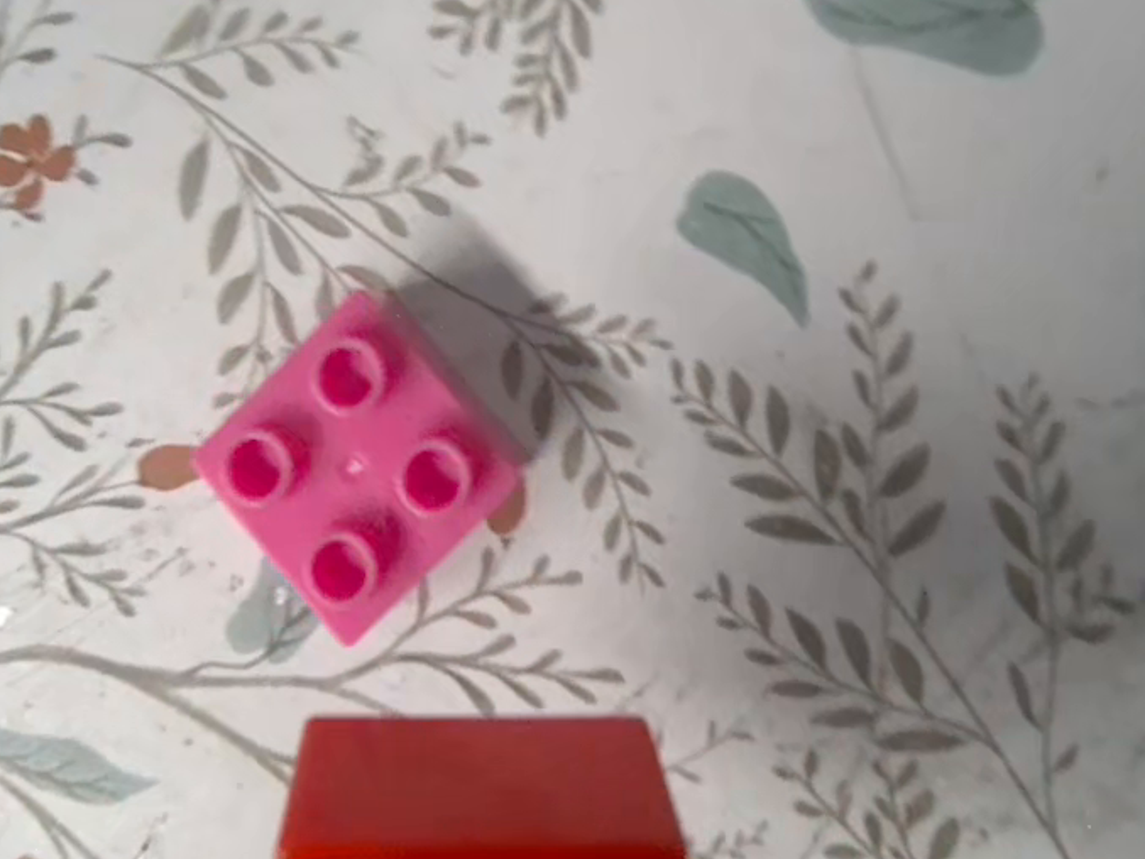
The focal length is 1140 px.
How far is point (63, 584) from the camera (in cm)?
17.3
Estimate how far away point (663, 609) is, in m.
0.162
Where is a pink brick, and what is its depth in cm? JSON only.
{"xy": [356, 464], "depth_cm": 14.6}
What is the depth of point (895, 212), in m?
0.156
